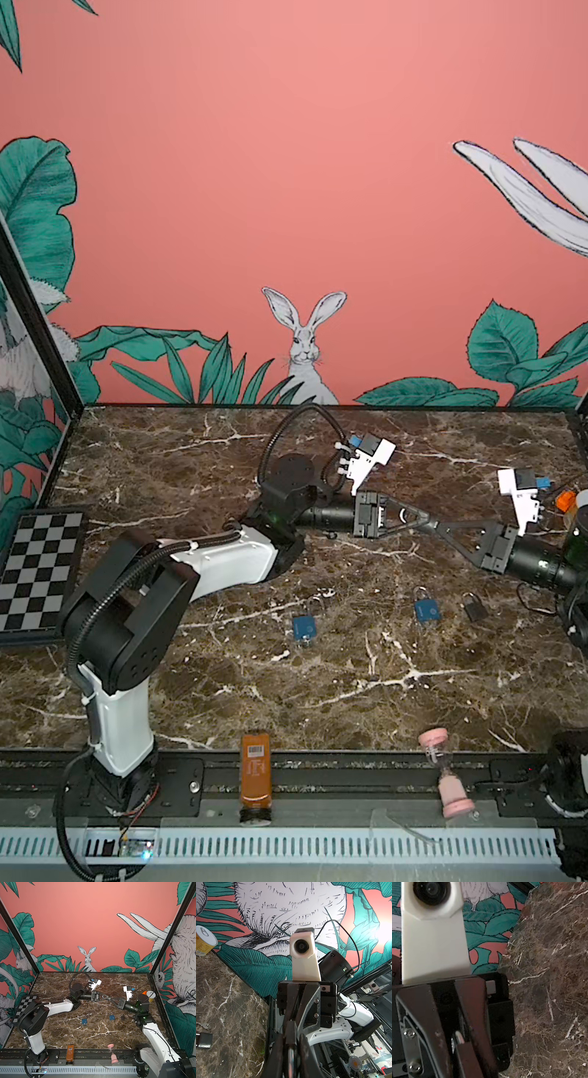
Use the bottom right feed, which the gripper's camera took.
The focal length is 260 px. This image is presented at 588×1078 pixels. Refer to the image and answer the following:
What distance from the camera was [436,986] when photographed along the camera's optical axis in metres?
0.156

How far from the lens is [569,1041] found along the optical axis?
1.425ft

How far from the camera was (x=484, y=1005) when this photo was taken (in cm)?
15.1

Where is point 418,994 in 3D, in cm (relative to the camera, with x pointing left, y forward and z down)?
(4.2, 15.0, 0.8)

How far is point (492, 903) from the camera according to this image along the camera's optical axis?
895mm

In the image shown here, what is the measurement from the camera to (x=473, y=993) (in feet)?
0.507

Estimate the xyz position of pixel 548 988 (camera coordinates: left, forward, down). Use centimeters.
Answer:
(-12.3, 55.1, 1.9)

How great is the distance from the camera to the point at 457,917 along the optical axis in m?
0.170

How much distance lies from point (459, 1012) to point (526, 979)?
52.1cm

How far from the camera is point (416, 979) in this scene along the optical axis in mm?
173

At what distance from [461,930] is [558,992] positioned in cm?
38.1

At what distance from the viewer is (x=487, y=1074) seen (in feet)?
0.384

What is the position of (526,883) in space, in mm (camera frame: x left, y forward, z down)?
(-124, 912, -308)

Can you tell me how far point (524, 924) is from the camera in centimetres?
81.0
